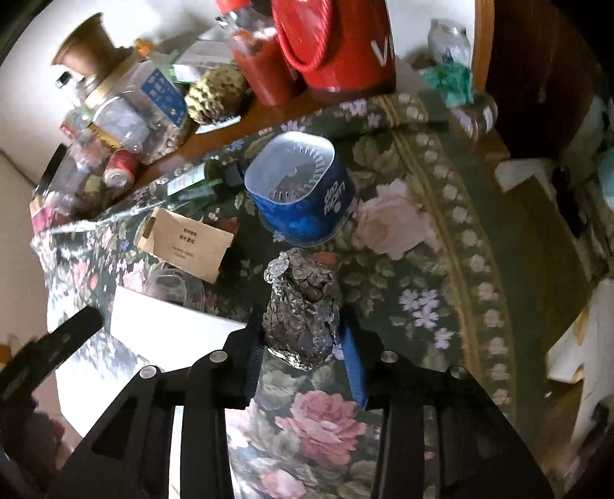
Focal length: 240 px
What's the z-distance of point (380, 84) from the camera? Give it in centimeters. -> 16.8
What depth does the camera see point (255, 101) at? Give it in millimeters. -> 246
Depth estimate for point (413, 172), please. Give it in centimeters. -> 15.4
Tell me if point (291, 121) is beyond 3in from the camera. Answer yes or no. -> Yes.
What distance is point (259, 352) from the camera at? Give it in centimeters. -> 9.6
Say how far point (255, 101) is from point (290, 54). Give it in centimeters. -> 9.8
